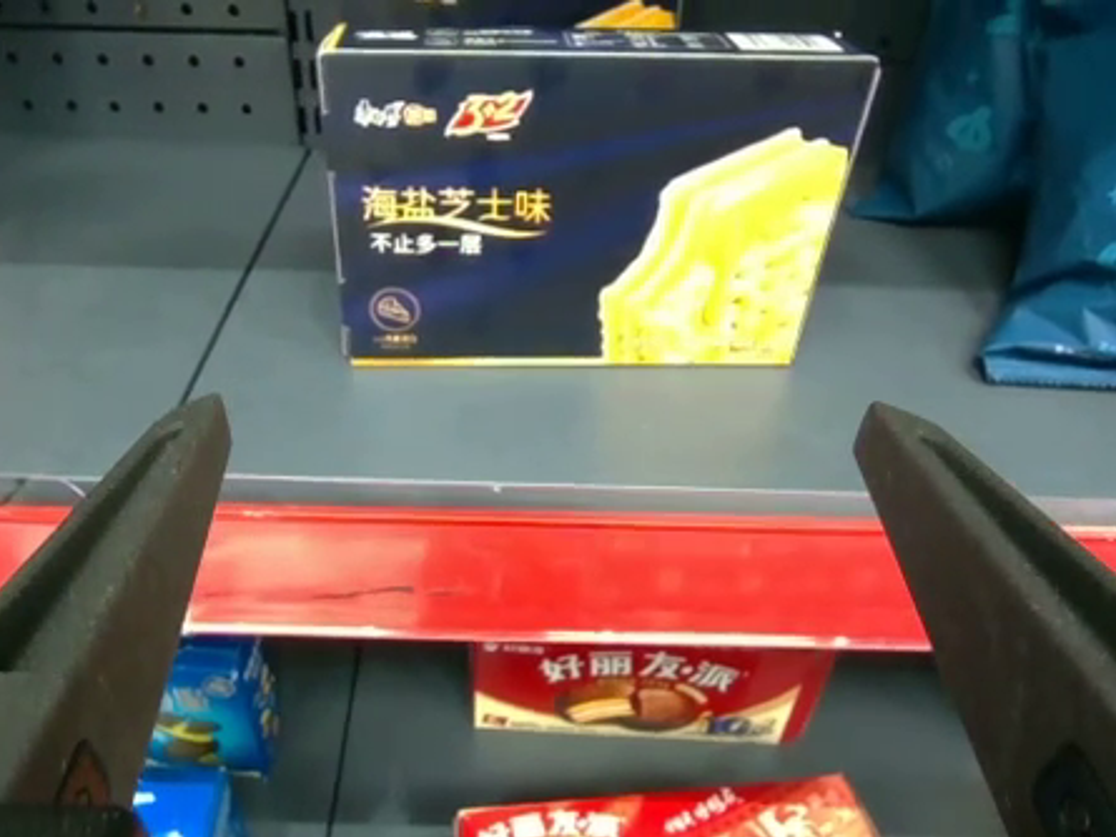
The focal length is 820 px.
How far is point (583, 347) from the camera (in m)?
0.283
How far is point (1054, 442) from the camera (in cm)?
25.9
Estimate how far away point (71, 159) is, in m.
0.427
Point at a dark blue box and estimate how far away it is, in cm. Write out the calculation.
Pixel: (583, 201)
Edge pixels: (330, 190), (844, 187)
Size in the image = √((844 - 330)² + (190 - 187)²) = 514 px
Actual size ≈ 15.7 cm
Depth = focal length × actual size / size in the image = 820 × 15.7 / 514 = 25.0 cm
